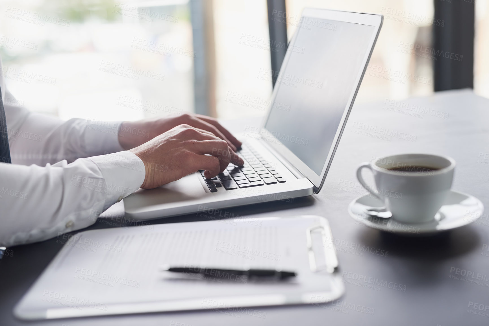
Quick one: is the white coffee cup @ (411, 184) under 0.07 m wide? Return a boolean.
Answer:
False
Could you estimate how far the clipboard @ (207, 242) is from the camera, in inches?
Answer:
25.5 in
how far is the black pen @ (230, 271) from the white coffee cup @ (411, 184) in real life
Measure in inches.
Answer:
8.1 in
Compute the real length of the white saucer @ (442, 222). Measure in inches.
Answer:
5.5 in
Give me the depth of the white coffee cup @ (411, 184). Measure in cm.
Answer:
60.9 cm
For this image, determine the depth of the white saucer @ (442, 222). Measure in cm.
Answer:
62.6 cm
